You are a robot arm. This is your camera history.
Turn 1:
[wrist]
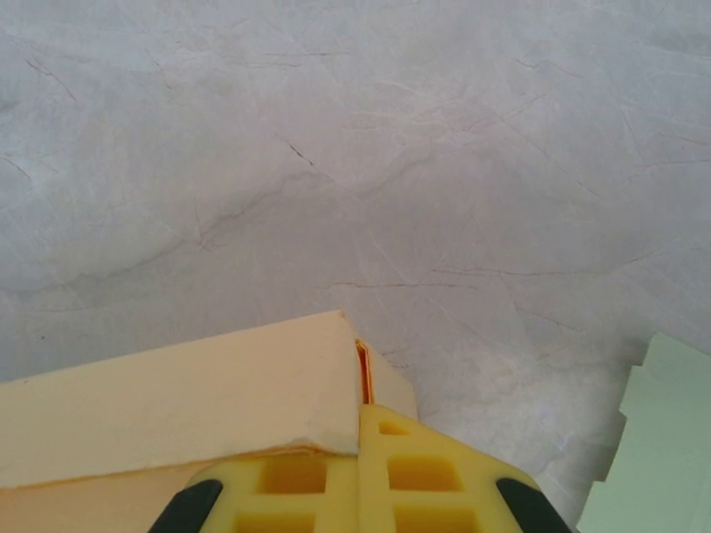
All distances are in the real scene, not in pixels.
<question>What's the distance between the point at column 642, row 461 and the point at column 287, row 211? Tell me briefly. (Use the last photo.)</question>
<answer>Looks like 186 mm.</answer>
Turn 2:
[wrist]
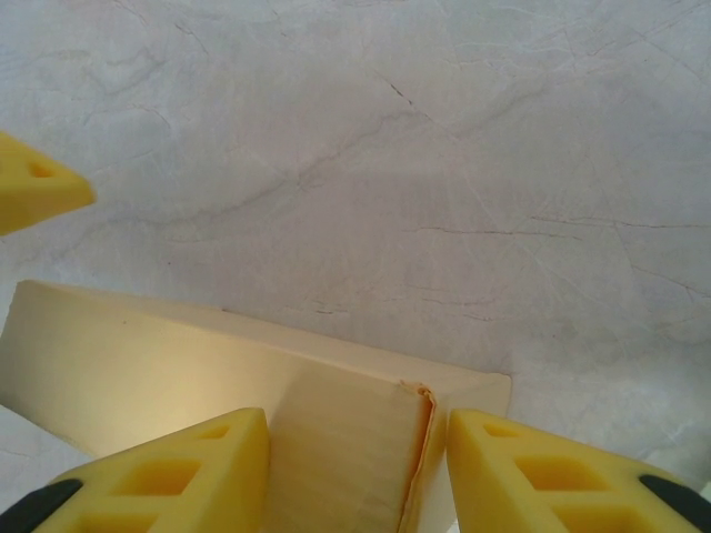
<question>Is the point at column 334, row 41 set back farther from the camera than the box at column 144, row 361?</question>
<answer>Yes</answer>
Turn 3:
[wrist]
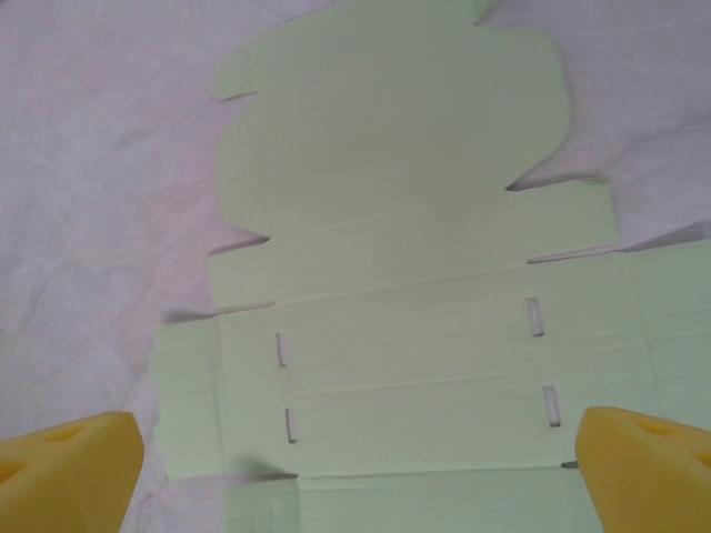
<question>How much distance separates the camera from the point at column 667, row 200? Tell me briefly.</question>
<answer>It's 212 mm away.</answer>
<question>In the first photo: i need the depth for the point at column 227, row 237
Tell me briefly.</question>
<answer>Roughly 223 mm.</answer>
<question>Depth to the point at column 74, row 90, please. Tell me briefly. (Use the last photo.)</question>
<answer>About 337 mm from the camera.</answer>
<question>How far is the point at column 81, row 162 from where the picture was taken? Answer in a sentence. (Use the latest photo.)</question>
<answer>The camera is 328 mm from the point at column 81, row 162.</answer>
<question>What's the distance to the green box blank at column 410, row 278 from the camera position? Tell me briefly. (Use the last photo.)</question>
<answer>Its depth is about 246 mm.</answer>
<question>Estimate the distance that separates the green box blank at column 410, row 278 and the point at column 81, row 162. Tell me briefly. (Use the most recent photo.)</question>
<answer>265 mm</answer>
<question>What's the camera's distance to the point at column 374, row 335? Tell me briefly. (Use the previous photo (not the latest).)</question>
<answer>About 198 mm from the camera.</answer>
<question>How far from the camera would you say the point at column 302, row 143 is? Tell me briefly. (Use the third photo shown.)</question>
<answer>Estimated at 274 mm.</answer>
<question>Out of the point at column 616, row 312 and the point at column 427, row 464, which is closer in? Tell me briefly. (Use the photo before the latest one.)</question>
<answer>The point at column 427, row 464 is closer.</answer>
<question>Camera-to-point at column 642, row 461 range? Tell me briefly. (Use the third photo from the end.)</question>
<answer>Around 168 mm.</answer>
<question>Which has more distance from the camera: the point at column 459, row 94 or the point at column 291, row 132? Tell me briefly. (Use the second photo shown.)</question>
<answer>the point at column 291, row 132</answer>
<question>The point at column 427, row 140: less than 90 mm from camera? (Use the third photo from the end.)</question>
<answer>No</answer>
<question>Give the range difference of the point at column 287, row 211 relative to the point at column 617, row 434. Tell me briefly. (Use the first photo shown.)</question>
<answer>Just about 46 mm.</answer>
